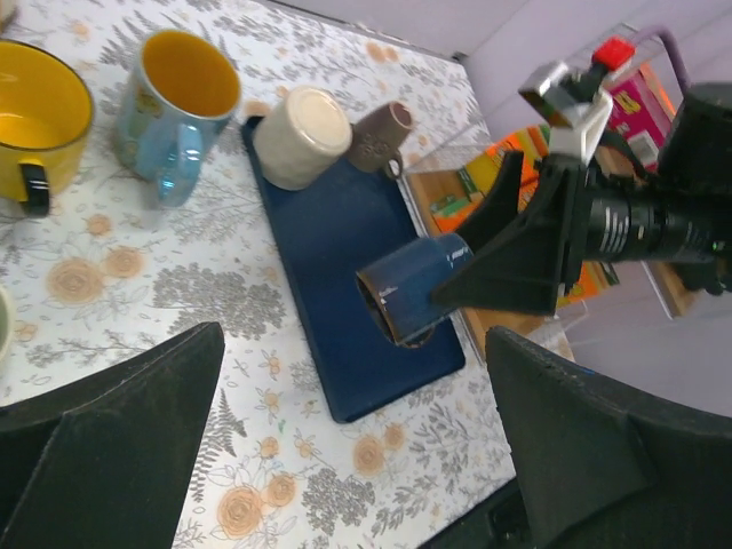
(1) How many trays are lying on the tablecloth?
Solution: There is one tray on the tablecloth.
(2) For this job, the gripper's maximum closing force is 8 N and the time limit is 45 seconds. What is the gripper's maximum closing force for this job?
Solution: The gripper's maximum closing force is 8 N.
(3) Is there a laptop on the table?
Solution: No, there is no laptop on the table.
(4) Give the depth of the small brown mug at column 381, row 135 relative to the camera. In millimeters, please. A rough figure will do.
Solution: about 559 mm
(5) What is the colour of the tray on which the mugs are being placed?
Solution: The tray is dark blue.
